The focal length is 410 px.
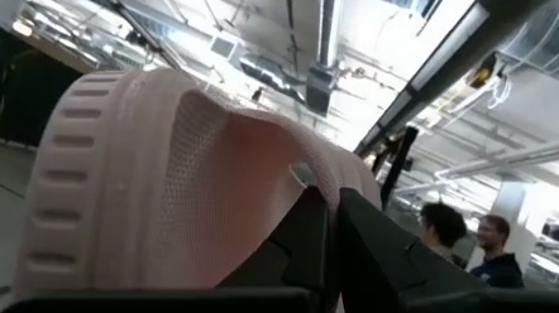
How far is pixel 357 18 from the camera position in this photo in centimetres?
347.9

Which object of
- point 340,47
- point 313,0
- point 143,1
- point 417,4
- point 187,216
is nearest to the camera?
point 187,216

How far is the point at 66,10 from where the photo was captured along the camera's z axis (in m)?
5.21

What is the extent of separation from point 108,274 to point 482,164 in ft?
16.80

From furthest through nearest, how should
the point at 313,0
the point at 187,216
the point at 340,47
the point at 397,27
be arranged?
the point at 340,47 → the point at 313,0 → the point at 397,27 → the point at 187,216

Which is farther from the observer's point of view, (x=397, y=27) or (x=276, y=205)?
(x=397, y=27)

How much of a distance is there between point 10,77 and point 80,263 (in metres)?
5.66

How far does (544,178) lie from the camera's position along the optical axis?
4.41m

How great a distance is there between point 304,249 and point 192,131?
5.5 centimetres

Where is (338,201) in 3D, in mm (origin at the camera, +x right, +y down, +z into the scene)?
(14, 10, 96)

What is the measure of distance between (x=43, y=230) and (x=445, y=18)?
2.61 metres

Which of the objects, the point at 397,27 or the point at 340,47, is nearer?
the point at 397,27

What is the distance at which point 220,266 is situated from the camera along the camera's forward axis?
130 mm

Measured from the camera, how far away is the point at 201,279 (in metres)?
0.12

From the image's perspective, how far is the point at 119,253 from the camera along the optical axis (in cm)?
8.7

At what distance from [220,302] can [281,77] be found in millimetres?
5357

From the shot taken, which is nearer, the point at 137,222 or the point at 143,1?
the point at 137,222

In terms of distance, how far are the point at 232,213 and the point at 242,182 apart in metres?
0.01

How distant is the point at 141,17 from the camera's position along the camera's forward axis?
5263mm

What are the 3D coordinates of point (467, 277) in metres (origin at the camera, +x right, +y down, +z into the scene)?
(0.028, 0.018, 0.061)

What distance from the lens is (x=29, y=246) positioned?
8.1cm

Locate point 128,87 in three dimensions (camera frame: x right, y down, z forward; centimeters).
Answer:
(-3.4, -1.6, 9.4)

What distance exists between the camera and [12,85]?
478.7cm
